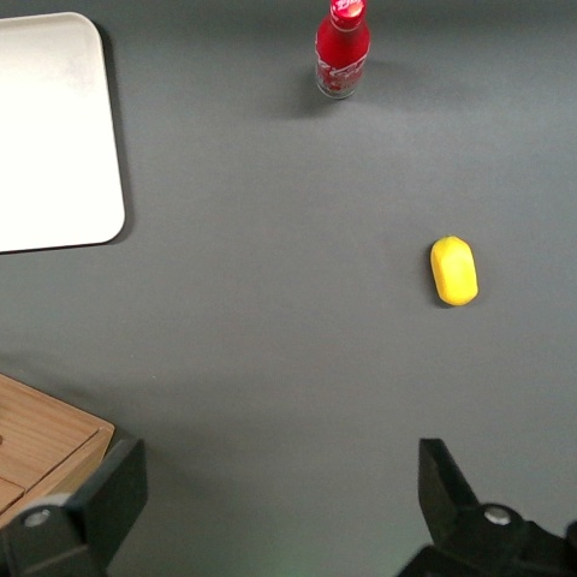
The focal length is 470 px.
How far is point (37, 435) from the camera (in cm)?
48.9
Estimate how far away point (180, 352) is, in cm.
58.8
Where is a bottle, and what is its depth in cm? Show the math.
Pixel: (344, 33)
Edges: (316, 49), (368, 49)
Size in pixels = 368 - 316 = 52 px
Physical size ≈ 4.8 cm
Depth = focal length · physical size / size in pixels = 470 · 4.8 / 52 = 43.4 cm
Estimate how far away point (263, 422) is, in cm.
59.9
